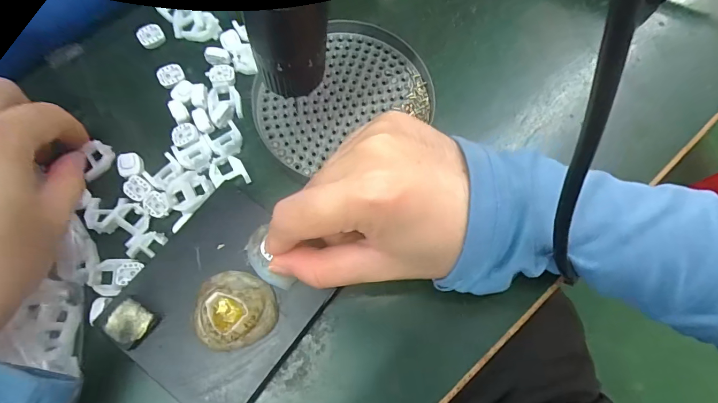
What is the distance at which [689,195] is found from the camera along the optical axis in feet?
0.707

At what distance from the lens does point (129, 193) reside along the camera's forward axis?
0.249m

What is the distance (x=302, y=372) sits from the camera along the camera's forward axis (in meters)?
0.232

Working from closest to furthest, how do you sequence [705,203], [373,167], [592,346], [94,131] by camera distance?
1. [373,167]
2. [705,203]
3. [94,131]
4. [592,346]

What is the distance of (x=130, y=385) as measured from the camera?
0.817 ft

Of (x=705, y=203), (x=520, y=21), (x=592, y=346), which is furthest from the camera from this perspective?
(x=592, y=346)

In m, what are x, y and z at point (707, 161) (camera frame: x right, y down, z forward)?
(0.996, -0.114, 1.148)

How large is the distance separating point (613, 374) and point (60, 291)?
46.45 inches

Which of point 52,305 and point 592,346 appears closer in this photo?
point 52,305

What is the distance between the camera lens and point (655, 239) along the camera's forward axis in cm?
19.5

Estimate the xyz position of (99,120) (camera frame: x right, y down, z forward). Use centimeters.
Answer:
(-17.7, -5.5, 27.3)

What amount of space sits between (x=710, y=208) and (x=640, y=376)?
1028 millimetres

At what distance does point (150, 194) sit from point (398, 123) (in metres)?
0.164

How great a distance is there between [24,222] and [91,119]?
3.71 inches

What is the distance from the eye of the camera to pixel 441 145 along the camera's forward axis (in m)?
0.191

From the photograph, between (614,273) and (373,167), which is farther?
(614,273)

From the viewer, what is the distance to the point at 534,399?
0.365m

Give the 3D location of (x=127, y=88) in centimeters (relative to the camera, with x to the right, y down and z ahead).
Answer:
(-15.9, -7.7, 27.5)

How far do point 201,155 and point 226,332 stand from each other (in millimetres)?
114

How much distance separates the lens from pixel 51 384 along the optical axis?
18.2 cm

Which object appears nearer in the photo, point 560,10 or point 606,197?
point 606,197

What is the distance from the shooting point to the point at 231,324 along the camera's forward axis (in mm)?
207

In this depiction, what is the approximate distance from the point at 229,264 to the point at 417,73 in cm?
17.3
